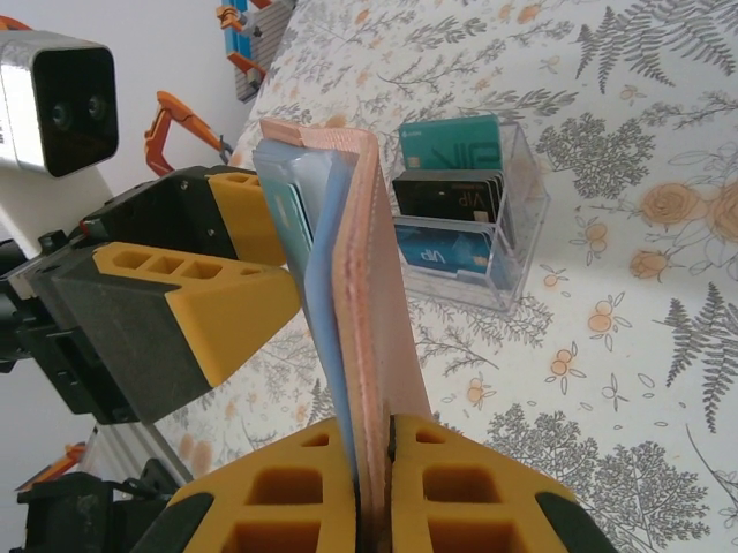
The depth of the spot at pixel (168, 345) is 0.136 metres.
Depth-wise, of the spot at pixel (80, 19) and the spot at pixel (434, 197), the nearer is the spot at pixel (434, 197).
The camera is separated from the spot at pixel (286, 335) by 0.472 metres.
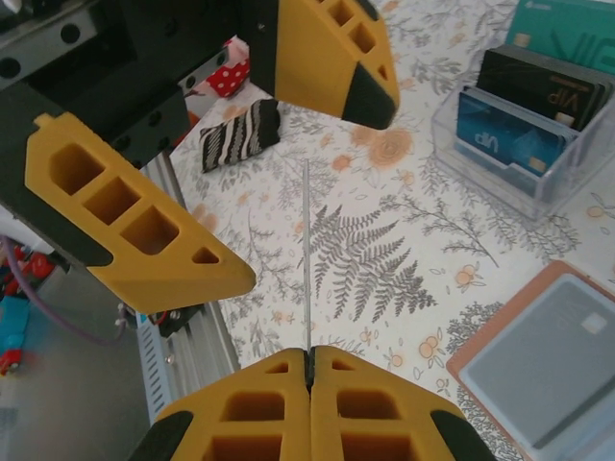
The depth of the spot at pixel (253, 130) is 0.513 metres.
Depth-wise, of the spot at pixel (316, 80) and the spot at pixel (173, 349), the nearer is the spot at pixel (316, 80).
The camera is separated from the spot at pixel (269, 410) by 0.072 metres.
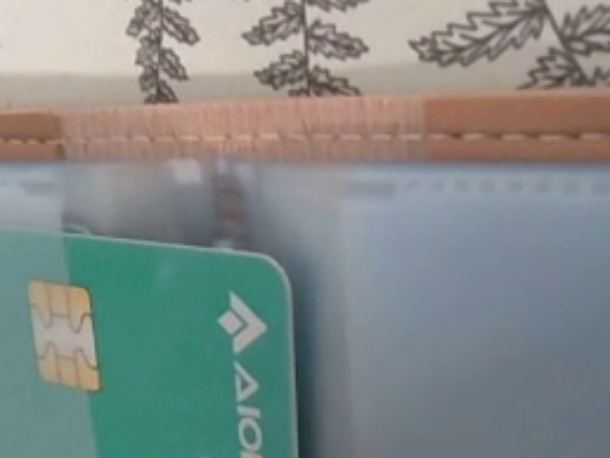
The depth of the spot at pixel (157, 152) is 0.095 metres.
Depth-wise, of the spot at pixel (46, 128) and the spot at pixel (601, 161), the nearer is the spot at pixel (601, 161).
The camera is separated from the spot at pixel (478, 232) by 0.071 metres.
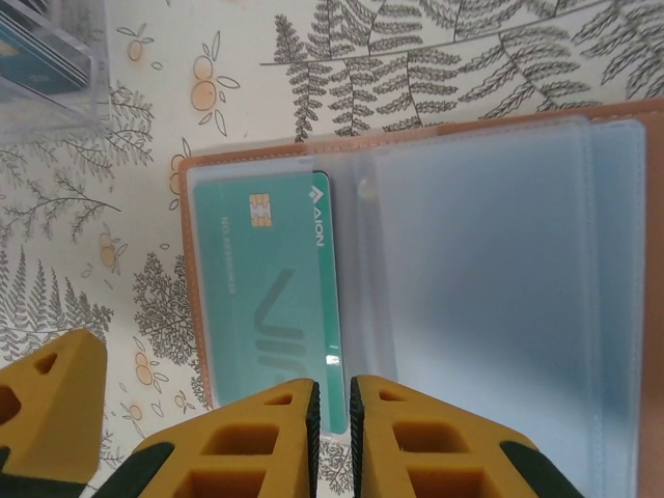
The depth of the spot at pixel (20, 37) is 0.150 metres.
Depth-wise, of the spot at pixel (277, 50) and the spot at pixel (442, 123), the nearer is the spot at pixel (442, 123).
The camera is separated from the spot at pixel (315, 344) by 0.138 metres.
